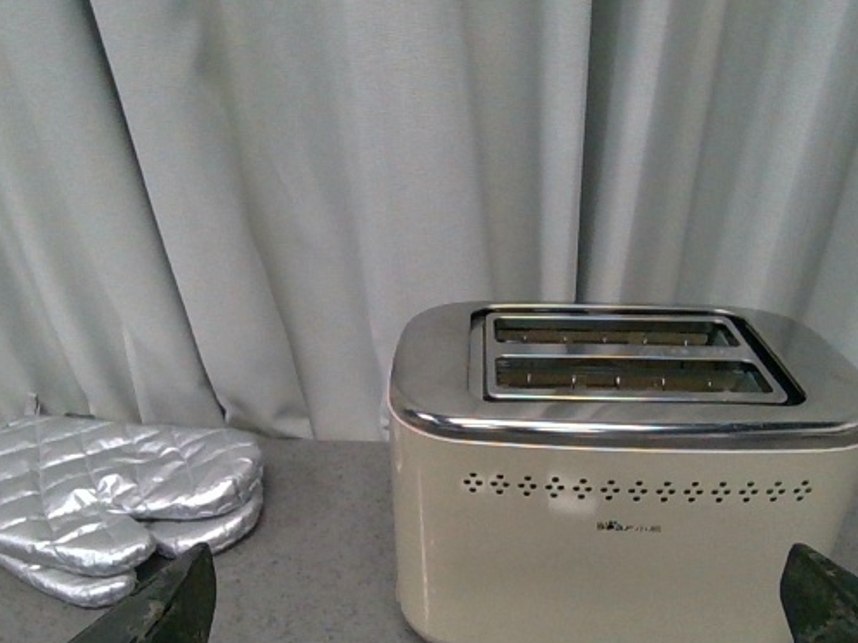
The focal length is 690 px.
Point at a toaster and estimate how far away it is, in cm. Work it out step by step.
Location: (613, 472)
Opposite edges: (393, 482), (853, 490)
Span in the image = √((853 − 393)² + (490 − 482)²) = 460 px
True span ≈ 22.7 cm
Depth = focal length × true span ÷ span in the image = 690 × 22.7 ÷ 460 = 34.0 cm
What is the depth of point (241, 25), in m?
0.476
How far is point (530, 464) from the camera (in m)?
0.327
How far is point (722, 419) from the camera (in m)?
0.317
